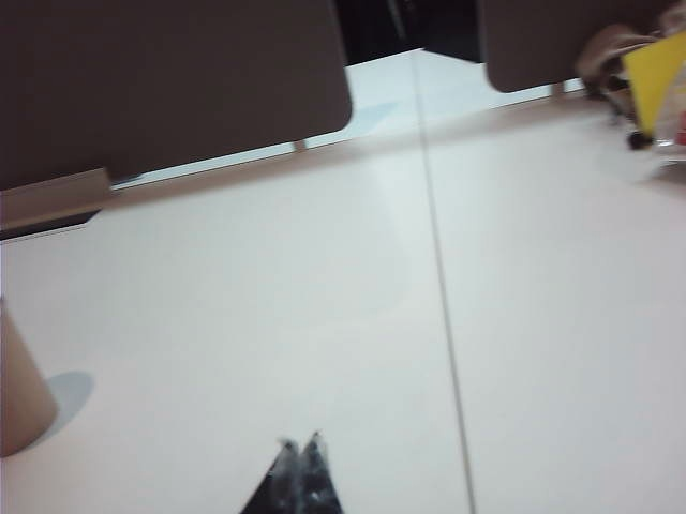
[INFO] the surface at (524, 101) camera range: 74.8 centimetres
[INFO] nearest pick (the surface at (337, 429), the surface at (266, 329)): The surface at (337, 429)
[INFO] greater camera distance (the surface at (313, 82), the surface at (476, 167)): The surface at (313, 82)
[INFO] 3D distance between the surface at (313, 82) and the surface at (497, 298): 50.7 centimetres
